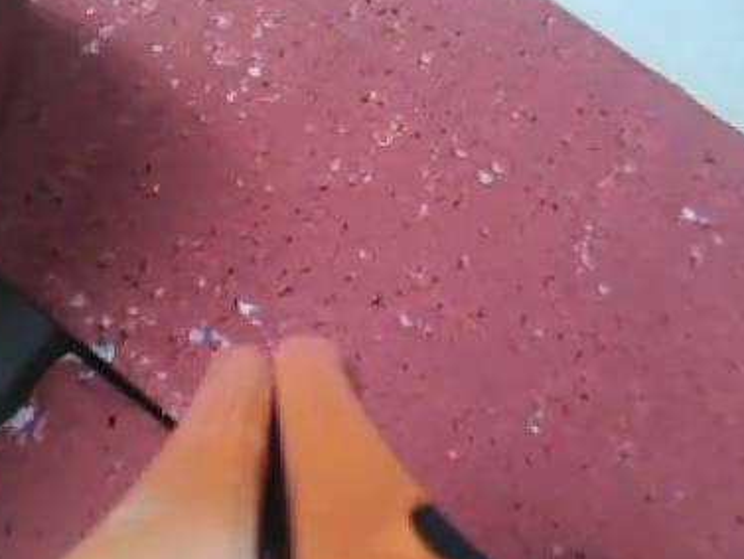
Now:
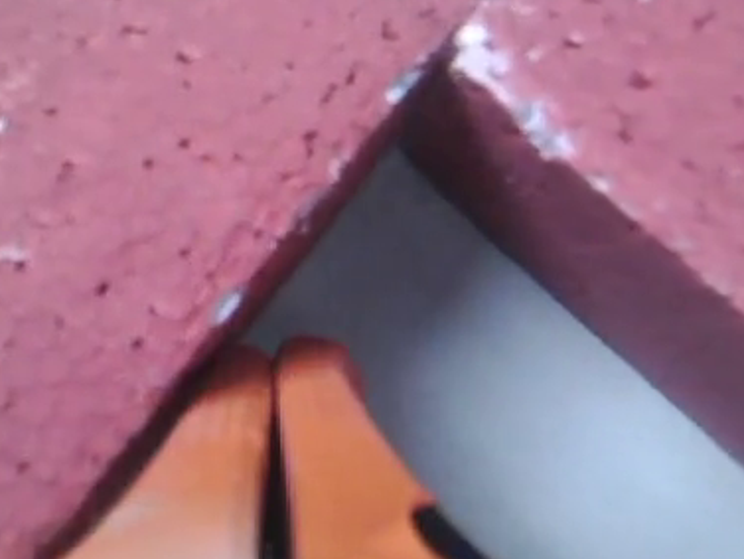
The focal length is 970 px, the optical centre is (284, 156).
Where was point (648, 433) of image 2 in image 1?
out of view
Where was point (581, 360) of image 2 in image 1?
out of view
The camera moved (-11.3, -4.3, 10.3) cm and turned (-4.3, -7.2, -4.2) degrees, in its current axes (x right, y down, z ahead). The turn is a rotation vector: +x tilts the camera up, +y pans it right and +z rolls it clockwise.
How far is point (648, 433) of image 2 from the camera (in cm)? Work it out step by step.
In image 1: out of view, so can't triangulate
Depth ~ 14.0 cm
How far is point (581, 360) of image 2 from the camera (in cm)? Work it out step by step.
In image 1: out of view, so can't triangulate
Depth ~ 14.2 cm
